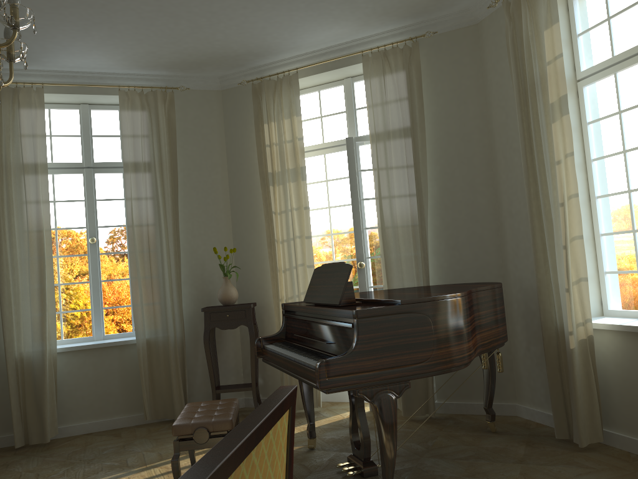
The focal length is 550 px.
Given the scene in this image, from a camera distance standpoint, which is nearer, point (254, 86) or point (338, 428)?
point (338, 428)

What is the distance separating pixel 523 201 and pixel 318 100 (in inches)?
99.6

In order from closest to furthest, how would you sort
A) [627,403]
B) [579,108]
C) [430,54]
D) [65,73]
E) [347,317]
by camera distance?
[347,317] → [627,403] → [579,108] → [430,54] → [65,73]

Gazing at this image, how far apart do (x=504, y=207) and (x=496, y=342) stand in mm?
1383

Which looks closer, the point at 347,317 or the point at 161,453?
the point at 347,317

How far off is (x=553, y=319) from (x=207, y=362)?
3.24m

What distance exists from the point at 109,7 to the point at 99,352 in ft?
10.6

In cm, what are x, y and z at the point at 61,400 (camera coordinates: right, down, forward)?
(-250, 157, 538)

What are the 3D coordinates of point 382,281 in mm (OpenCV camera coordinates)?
(595, 392, 5150)

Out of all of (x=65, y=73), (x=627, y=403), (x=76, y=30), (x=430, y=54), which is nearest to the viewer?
(x=627, y=403)

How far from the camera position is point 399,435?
4.50 meters

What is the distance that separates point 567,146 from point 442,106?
1.50 m

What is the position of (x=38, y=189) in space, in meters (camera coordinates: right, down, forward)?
(-2.66, -0.47, 5.25)

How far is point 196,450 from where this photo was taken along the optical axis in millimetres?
4567

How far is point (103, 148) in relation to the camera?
19.7 feet

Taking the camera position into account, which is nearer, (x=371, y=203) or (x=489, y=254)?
(x=489, y=254)

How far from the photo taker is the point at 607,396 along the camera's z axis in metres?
3.88

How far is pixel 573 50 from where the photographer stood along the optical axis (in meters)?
4.36

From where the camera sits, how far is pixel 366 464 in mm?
3686

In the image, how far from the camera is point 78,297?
5797mm

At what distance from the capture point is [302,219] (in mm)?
5572

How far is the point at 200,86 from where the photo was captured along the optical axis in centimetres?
608

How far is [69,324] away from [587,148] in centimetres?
515
